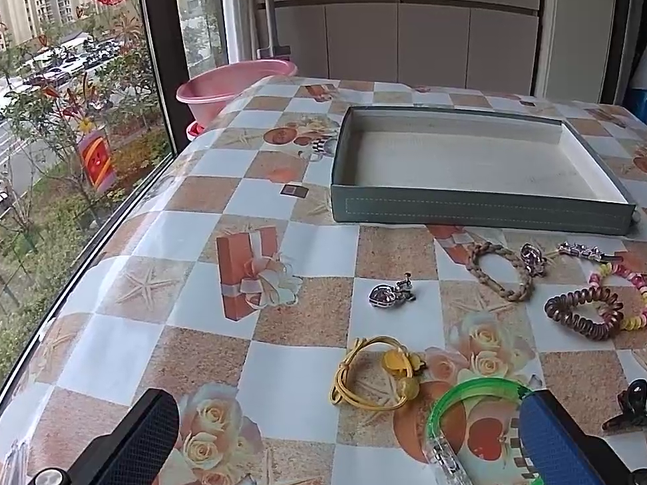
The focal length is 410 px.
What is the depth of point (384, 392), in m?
0.237
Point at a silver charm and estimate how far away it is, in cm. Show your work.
Position in the image: (385, 295)
Opposite edges: (370, 302), (412, 285)
Apparent size = sqrt((412 - 370)^2 + (302 - 285)^2) = 45 px
Actual size: about 3.3 cm
Distance = focal length * actual size / apparent size = 410 * 3.3 / 45 = 30.1 cm
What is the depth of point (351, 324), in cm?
27.6
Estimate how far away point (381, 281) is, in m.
0.306
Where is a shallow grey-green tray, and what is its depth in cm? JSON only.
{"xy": [434, 166], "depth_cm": 43.4}
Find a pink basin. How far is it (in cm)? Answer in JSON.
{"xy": [219, 79], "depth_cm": 128.3}
